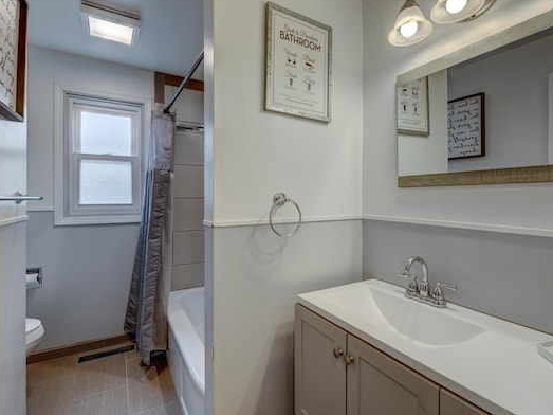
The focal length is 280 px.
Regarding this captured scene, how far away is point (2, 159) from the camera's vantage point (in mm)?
993

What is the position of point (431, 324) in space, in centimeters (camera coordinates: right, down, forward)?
(61, 46, 110)

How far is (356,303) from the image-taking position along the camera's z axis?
4.21 feet

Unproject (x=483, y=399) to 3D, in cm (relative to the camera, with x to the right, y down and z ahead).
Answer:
(45, 42, 62)

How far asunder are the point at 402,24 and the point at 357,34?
39 centimetres

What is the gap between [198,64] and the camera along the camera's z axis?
1.62m

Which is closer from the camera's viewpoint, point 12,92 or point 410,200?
point 12,92

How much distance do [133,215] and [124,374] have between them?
126 centimetres

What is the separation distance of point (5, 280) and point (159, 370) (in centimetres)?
151

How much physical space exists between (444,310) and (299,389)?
0.69 meters

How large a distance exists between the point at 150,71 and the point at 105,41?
489mm

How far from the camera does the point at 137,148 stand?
257 centimetres

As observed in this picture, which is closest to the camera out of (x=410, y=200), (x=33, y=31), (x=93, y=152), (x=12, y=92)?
(x=12, y=92)

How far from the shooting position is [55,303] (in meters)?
2.26

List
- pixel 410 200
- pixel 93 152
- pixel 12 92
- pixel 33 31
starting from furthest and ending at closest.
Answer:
pixel 93 152 > pixel 33 31 > pixel 410 200 > pixel 12 92

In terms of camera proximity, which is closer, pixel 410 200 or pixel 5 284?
pixel 5 284

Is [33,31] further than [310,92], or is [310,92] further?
[33,31]

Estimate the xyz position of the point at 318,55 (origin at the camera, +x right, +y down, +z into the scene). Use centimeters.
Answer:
(21, -76, 136)

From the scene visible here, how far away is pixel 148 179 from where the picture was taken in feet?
7.48

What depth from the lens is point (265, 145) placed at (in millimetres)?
1253

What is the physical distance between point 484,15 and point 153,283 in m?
2.45

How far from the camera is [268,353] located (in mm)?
1285

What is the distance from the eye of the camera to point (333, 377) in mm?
1031
